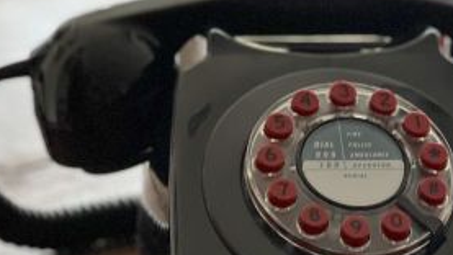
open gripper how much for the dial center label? About 4.1 cm
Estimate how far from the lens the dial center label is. About 91.0 cm
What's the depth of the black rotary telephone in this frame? About 90.1 cm
